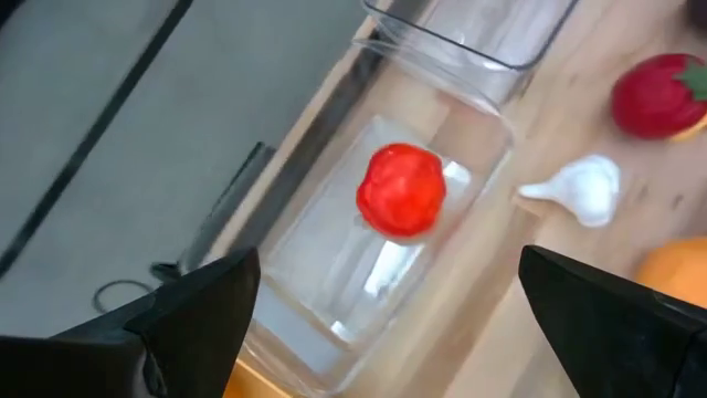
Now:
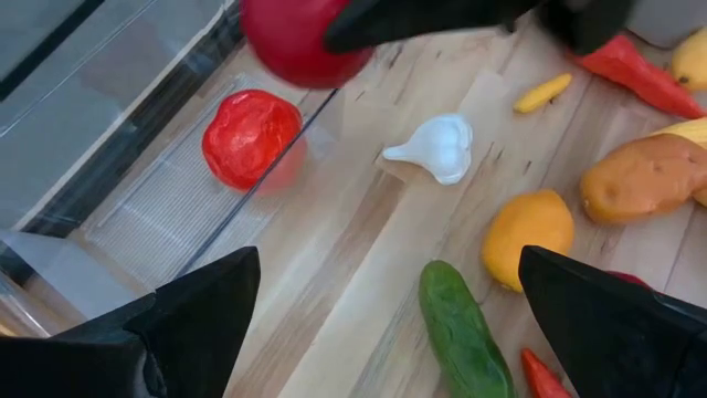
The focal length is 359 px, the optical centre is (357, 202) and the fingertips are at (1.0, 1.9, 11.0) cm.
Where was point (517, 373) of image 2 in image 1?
out of view
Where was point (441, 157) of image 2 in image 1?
[587, 202]
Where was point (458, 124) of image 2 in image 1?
[608, 170]
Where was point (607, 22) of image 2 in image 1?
out of view
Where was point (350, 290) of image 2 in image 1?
[507, 303]
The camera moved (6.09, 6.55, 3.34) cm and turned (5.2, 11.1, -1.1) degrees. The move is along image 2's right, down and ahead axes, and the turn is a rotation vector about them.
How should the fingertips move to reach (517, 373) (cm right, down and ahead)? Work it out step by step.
Match in image 1: out of view, so can't triangulate
Estimated depth ≈ 26.9 cm
Right of the camera ≈ 12.2 cm
Down from the camera ≈ 12.9 cm
From the fingertips = (right, down, depth) − fingertips = (12.2, 12.9, 26.9) − (1.0, 1.9, 11.0) = (11.2, 11.0, 15.9) cm
Would closing now pinch that exact spot? no
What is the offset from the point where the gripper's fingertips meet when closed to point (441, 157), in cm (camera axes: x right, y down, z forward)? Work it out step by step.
Match in image 1: (587, 202)
Lens distortion: small
Without the rotation = (587, 202) rotated by (-5.2, -11.1, 1.1) degrees = (499, 237)
Parallax in y = 237 − 157 = 80 px
Pixels from centre = 237 − 202 = 35 px
Depth = (focal length × move down − pixels from centre × move ahead) ÷ parallax = (359 × 6.55 − 35 × 3.34) ÷ 80 = (2351.45 − 116.9) ÷ 80 = 2234.55 ÷ 80 = 27.9 cm
Right of the camera = (x − centre x) × depth ÷ focal length = (441 − 357) × 27.9 ÷ 359 = 6.5 cm
Down from the camera = (y − centre y) × depth ÷ focal length = (157 − 202) × 27.9 ÷ 359 = -3.5 cm
From the fingertips = (right, down, depth) − fingertips = (6.5, -3.5, 27.9) − (1.0, 1.9, 11.0) = (5.5, -5.4, 16.9) cm
Would closing now pinch that exact spot? no
